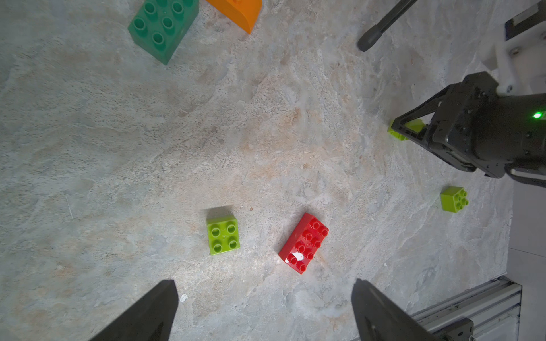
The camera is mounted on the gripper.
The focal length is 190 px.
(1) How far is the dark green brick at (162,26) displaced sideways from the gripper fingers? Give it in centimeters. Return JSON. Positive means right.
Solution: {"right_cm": -8.9}
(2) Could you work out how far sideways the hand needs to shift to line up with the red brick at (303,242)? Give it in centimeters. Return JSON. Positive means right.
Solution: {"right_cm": 4.6}
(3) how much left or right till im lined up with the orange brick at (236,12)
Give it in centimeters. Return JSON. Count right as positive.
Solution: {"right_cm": -2.9}
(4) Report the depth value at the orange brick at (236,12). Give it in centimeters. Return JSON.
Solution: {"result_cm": 18.9}
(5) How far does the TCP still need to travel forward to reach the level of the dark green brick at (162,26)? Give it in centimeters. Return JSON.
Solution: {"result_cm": 14.2}
